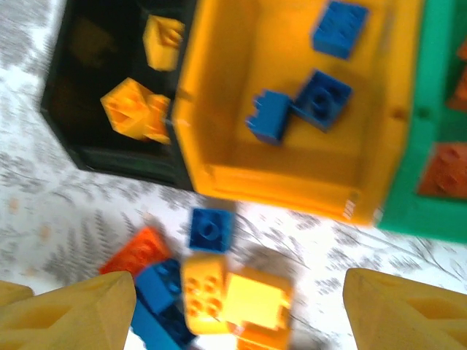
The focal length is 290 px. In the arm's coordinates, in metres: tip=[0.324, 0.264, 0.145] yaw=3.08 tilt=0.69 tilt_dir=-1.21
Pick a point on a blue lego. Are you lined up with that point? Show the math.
Blue lego: pixel (338, 32)
Where the gripper would land if lowered vertically: (293, 250)
Error right in the picture ≈ 0.045 m
Error up in the picture ≈ 0.153 m
Picture right, in the arm's axes = (cos(yaw), sin(yaw)) = (cos(3.08), sin(3.08)) = (-0.998, 0.062)
Picture up, in the arm's axes = (-sin(yaw), cos(yaw)) = (-0.062, -0.998)
Move = error right · picture right + error up · picture up = 0.045 · (-0.998, 0.062) + 0.153 · (-0.062, -0.998) = (-0.054, -0.150) m
Target = tip + move = (0.324, 0.264) + (-0.054, -0.150) = (0.270, 0.114) m
Distance to move = √((-0.054)² + (-0.150)²) = 0.159 m
Lined up (within 0.02 m)? 0.159 ≥ 0.02, so no
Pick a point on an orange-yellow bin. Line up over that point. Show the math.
Orange-yellow bin: pixel (250, 45)
Where the gripper would land if lowered vertically: (293, 250)
Error right in the picture ≈ -0.022 m
Error up in the picture ≈ 0.165 m
Picture right, in the arm's axes = (cos(yaw), sin(yaw)) = (cos(3.08), sin(3.08)) = (-0.998, 0.062)
Picture up, in the arm's axes = (-sin(yaw), cos(yaw)) = (-0.062, -0.998)
Move = error right · picture right + error up · picture up = -0.022 · (-0.998, 0.062) + 0.165 · (-0.062, -0.998) = (0.012, -0.166) m
Target = tip + move = (0.324, 0.264) + (0.012, -0.166) = (0.336, 0.098) m
Distance to move = √(0.012² + (-0.166)²) = 0.166 m
Already lined up (within 0.02 m)? 0.166 ≥ 0.02, so no
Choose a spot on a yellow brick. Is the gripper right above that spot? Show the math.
Yellow brick: pixel (258, 299)
Where the gripper would land if lowered vertically: (293, 250)
Error right in the picture ≈ -0.020 m
Error up in the picture ≈ -0.029 m
Picture right, in the arm's axes = (cos(yaw), sin(yaw)) = (cos(3.08), sin(3.08)) = (-0.998, 0.062)
Picture up, in the arm's axes = (-sin(yaw), cos(yaw)) = (-0.062, -0.998)
Move = error right · picture right + error up · picture up = -0.020 · (-0.998, 0.062) + (-0.029) · (-0.062, -0.998) = (0.022, 0.028) m
Target = tip + move = (0.324, 0.264) + (0.022, 0.028) = (0.346, 0.292) m
Distance to move = √(0.022² + 0.028²) = 0.036 m
Lined up (within 0.02 m)? 0.036 ≥ 0.02, so no
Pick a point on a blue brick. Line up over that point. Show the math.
Blue brick: pixel (211, 225)
Where the gripper would land if lowered vertically: (293, 250)
Error right in the picture ≈ -0.057 m
Error up in the picture ≈ 0.020 m
Picture right, in the arm's axes = (cos(yaw), sin(yaw)) = (cos(3.08), sin(3.08)) = (-0.998, 0.062)
Picture up, in the arm's axes = (-sin(yaw), cos(yaw)) = (-0.062, -0.998)
Move = error right · picture right + error up · picture up = -0.057 · (-0.998, 0.062) + 0.020 · (-0.062, -0.998) = (0.056, -0.023) m
Target = tip + move = (0.324, 0.264) + (0.056, -0.023) = (0.380, 0.241) m
Distance to move = √(0.056² + (-0.023)²) = 0.061 m
Already lined up (within 0.02 m)? 0.061 ≥ 0.02, so no
